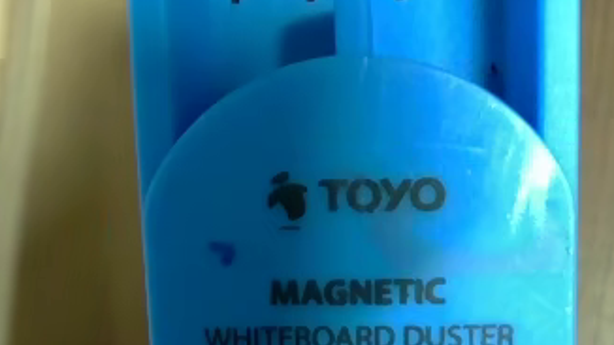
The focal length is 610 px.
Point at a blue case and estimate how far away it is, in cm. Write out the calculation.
Location: (355, 2)
Edges: (144, 216), (577, 216)
Size in pixels = 577 - 144 = 433 px
Real size: about 4.9 cm
Distance = focal length * real size / size in pixels = 610 * 4.9 / 433 = 6.9 cm
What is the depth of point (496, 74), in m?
0.078
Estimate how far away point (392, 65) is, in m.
0.068
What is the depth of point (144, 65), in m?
0.074
